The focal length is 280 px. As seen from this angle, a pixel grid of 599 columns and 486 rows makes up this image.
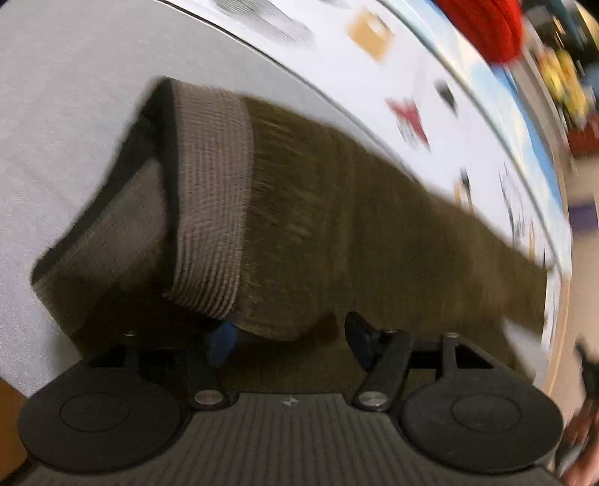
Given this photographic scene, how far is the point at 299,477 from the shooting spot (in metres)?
0.037

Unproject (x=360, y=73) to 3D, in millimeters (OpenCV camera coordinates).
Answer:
(77, -200, 264)

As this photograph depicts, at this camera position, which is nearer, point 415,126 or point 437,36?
point 415,126

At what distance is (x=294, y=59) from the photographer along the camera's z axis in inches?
8.82

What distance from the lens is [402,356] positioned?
0.080m

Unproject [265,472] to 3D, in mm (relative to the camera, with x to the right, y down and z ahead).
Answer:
(-5, 40, 38)

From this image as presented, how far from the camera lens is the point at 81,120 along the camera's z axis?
0.139 m

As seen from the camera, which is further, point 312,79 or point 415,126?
point 415,126

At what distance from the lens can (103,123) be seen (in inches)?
5.82

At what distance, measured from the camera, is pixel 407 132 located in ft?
0.947

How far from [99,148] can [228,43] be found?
0.145 meters

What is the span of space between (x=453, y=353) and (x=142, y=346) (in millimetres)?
104

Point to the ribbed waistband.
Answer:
[210, 194]

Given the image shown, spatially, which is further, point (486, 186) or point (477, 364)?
point (486, 186)

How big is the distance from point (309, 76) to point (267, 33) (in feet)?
0.213

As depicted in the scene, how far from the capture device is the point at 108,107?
0.149m

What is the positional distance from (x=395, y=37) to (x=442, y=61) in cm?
14.7

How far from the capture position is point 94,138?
145mm
